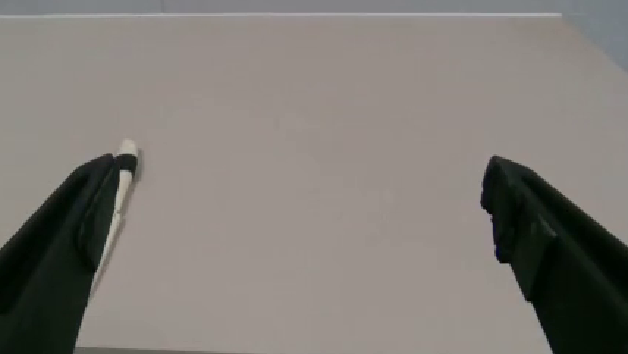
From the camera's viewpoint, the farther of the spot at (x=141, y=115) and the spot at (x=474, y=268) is the spot at (x=141, y=115).
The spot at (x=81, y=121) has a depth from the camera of 45.7 centimeters.
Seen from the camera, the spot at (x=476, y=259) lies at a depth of 36.5 centimeters.
